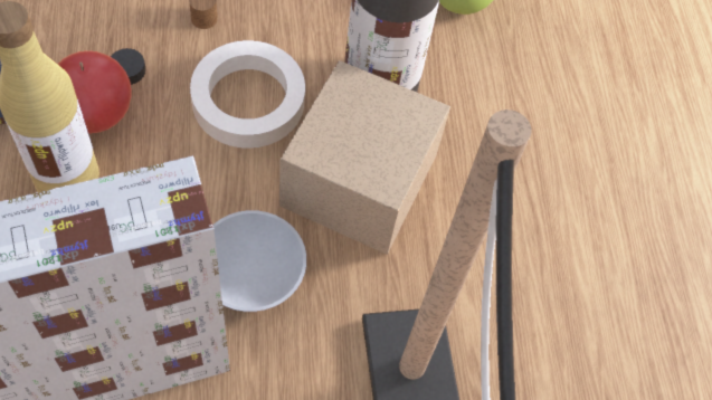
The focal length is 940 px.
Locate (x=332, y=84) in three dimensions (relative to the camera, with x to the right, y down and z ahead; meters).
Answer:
(-0.021, -0.103, 0.840)

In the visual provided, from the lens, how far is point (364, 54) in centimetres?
84.9

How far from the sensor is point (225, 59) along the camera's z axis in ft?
3.02

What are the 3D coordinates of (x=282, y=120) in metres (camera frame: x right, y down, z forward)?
(-0.070, -0.076, 0.892)

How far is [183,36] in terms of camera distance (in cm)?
96.0

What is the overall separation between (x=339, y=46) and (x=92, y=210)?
0.46 meters

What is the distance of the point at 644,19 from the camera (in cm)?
101.7

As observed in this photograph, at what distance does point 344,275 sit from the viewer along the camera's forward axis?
847 millimetres

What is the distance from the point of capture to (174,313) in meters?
0.65

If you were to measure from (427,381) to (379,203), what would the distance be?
15.3 centimetres

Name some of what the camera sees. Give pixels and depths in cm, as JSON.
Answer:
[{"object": "cap", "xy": [131, 64], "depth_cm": 92.2}, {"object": "box", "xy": [361, 155], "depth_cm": 80.7}]

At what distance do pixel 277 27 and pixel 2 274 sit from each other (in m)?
0.51

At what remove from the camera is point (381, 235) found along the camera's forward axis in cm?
83.3

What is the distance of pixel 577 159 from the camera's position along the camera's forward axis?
926 mm
